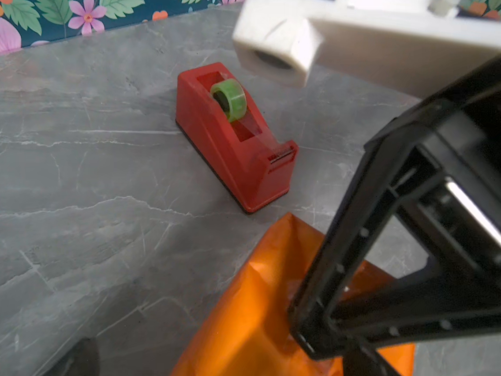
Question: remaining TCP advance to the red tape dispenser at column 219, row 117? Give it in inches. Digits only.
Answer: 9.0

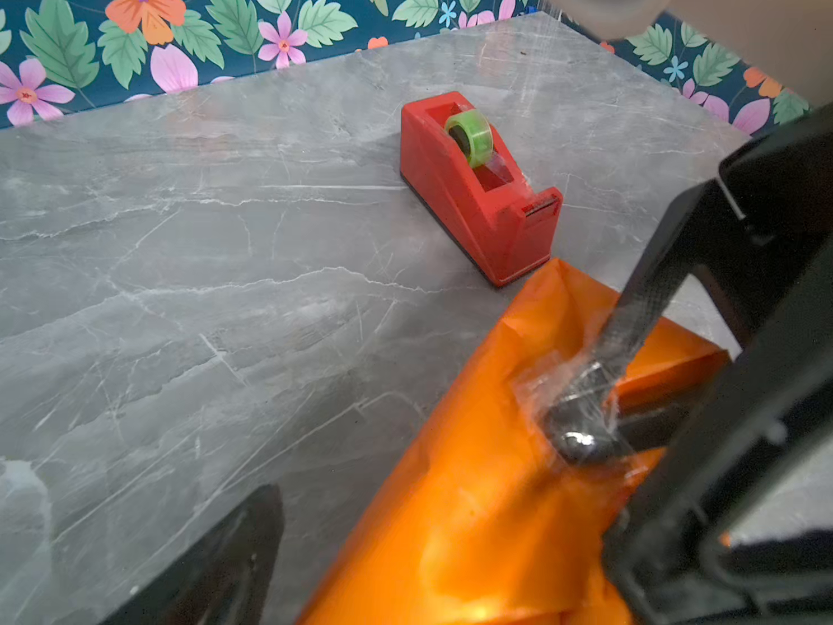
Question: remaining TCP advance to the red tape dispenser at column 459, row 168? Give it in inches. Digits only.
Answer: 9.0

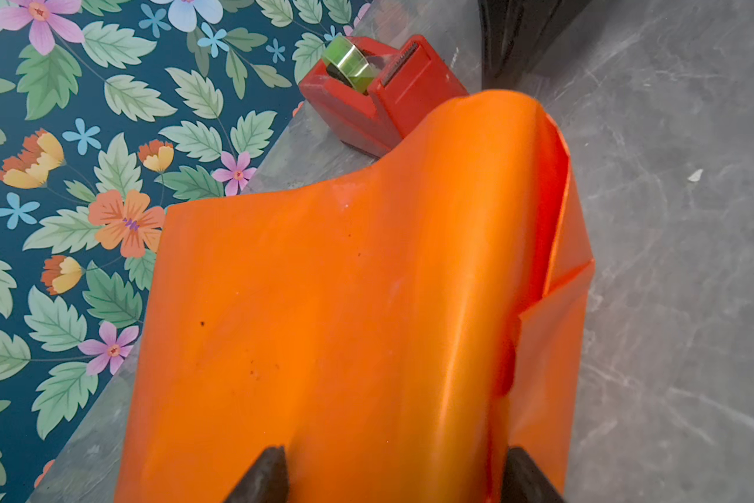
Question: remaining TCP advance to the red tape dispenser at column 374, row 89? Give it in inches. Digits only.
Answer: 7.5

